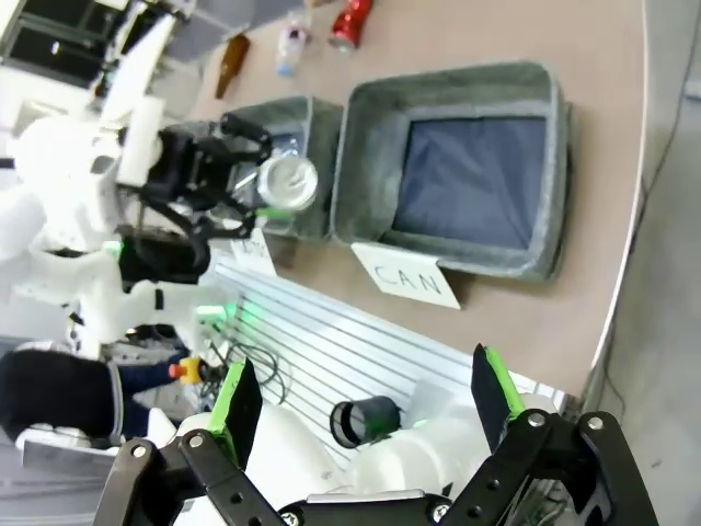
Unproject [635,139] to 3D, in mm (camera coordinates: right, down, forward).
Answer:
(324, -149, 356)

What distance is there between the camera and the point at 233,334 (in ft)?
3.420

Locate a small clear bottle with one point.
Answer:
(290, 45)

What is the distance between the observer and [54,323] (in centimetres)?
441.6

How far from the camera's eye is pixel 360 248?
49.6 centimetres

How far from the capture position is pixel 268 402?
3.016ft

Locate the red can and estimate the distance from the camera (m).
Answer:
[351, 20], 0.648 m

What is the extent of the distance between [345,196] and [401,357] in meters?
0.313

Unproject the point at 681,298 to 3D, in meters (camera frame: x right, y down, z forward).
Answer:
(0.980, 0.083, 0.894)

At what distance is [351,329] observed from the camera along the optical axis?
777mm

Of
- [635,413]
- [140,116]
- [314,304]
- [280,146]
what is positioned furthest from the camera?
[635,413]

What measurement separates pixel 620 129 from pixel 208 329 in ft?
3.366

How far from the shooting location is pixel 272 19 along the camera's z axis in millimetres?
2399

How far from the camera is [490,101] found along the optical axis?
45.0cm

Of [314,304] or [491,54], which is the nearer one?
[491,54]

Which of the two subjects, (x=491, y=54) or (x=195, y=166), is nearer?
(x=195, y=166)

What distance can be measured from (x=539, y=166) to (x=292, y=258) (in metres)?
0.443

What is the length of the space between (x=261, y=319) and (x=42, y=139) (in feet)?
2.291

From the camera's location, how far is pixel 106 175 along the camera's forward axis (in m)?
0.319
